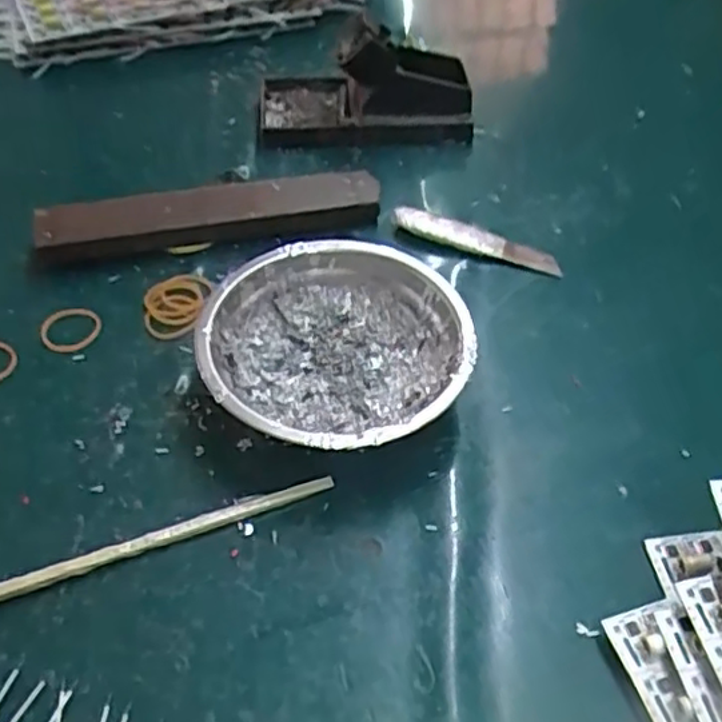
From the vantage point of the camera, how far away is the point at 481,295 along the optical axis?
428 millimetres

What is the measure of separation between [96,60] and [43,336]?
268 mm

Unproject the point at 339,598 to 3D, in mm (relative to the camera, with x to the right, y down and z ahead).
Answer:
(-9, 97, 307)

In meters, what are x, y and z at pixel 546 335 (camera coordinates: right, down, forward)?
(0.097, -0.013, 0.394)

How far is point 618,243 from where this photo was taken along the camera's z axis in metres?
0.443

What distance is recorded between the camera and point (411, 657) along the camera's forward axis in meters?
0.293

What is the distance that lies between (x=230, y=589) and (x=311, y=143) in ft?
1.007

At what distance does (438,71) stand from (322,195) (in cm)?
11.5

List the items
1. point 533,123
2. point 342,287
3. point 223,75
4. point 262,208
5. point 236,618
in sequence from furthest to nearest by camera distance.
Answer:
point 223,75
point 533,123
point 262,208
point 342,287
point 236,618

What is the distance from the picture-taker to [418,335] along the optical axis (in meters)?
0.383

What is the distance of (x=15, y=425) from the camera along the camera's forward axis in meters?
0.368

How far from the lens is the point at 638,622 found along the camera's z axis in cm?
29.2

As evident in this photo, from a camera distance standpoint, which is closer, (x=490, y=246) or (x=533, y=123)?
(x=490, y=246)

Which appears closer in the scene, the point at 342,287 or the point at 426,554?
the point at 426,554

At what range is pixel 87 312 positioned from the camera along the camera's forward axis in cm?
40.7

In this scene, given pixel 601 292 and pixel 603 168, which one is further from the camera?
pixel 603 168

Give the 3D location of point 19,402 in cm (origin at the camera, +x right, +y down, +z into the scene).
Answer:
(-17.2, 2.1, 37.7)

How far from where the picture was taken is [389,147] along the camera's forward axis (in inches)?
19.54

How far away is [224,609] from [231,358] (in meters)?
0.119

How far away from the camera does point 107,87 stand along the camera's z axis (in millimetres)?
536

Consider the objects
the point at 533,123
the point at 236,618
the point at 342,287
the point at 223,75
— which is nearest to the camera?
the point at 236,618

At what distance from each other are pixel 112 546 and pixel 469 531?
15.2cm

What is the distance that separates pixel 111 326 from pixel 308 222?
0.418 feet
